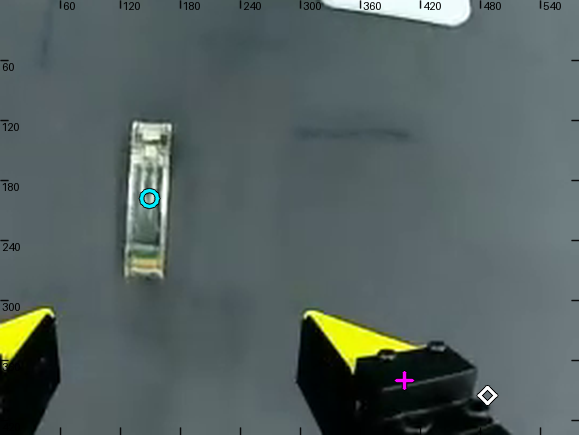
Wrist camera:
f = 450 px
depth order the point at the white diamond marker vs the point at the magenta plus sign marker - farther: point at the white diamond marker
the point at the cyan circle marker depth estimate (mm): 159
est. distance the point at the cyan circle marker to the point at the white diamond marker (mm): 188
